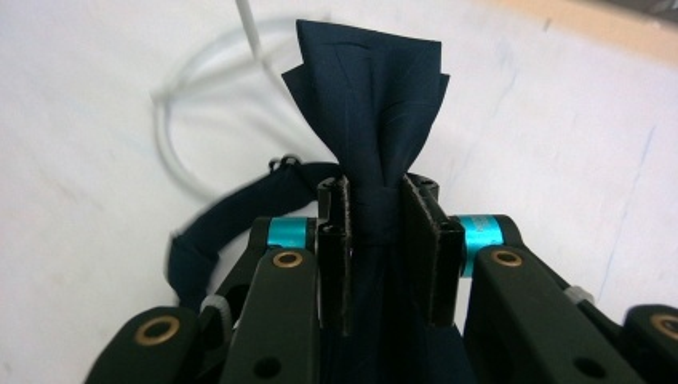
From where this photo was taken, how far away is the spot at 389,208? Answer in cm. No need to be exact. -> 10 cm.
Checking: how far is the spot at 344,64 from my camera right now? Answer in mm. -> 98 mm.
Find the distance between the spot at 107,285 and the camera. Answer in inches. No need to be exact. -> 6 in.
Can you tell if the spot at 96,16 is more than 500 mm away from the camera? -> Nope.
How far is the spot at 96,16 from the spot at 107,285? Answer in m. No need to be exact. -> 0.20 m.
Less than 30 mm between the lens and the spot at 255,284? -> Nope.
